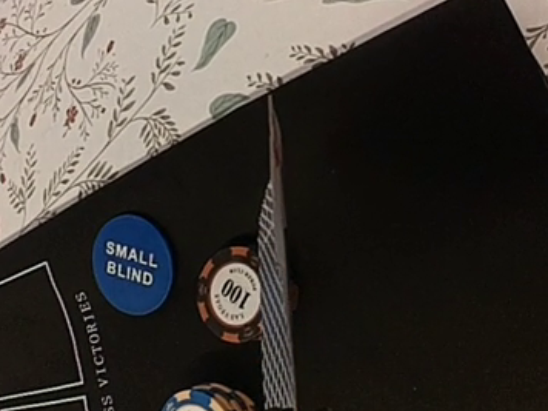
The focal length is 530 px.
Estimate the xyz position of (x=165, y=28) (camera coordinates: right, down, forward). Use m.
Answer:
(-0.063, -0.100, 0.285)

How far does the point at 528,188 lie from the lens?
0.546 ft

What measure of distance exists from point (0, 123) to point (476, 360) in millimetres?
364

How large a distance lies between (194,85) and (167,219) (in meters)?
0.07

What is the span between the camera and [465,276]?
174mm

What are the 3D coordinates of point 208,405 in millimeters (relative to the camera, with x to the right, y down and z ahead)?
(-26, 79, 197)

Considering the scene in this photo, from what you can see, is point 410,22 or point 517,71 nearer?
point 517,71

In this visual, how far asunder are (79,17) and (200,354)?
25.1 cm

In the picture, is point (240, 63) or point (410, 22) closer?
point (410, 22)

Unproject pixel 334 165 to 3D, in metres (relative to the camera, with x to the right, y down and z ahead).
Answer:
(0.024, -0.016, 0.203)

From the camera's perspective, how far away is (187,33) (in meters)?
0.28

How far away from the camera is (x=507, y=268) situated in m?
0.17

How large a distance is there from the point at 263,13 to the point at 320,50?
0.141 ft

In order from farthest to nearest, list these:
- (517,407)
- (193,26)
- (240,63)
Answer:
1. (193,26)
2. (240,63)
3. (517,407)

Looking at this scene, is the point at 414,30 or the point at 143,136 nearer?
the point at 414,30

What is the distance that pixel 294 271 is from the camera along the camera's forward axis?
0.682 feet

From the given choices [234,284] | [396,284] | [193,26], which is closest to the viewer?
[396,284]

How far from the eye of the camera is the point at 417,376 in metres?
0.18

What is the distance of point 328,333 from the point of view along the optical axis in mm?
197

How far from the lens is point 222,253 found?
0.718ft

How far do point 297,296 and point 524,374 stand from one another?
91 mm

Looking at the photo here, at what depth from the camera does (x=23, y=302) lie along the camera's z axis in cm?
28.5

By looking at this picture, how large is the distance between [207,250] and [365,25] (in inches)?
4.76
